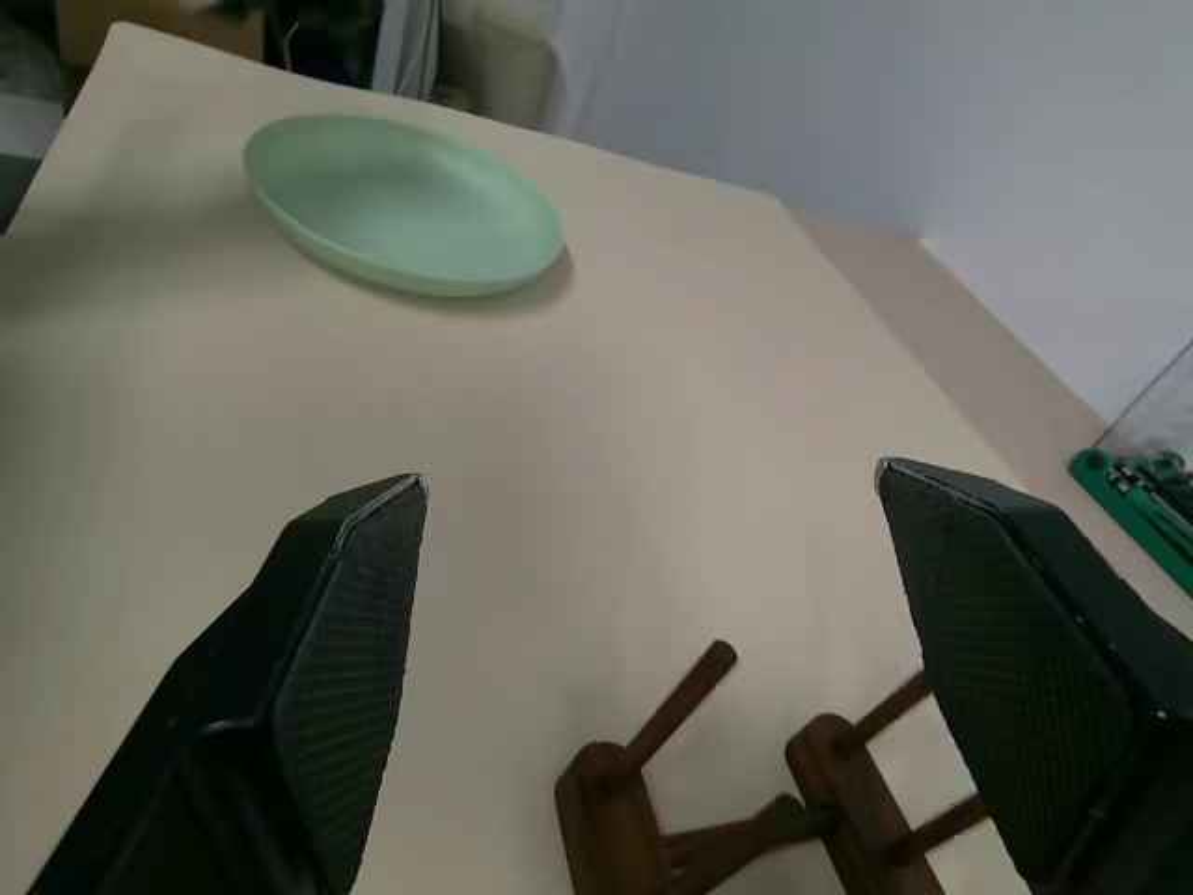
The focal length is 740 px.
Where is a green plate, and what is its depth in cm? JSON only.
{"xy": [396, 204], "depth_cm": 46.4}
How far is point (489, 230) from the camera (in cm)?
48.4
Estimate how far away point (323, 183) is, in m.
0.448
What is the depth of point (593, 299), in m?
0.470
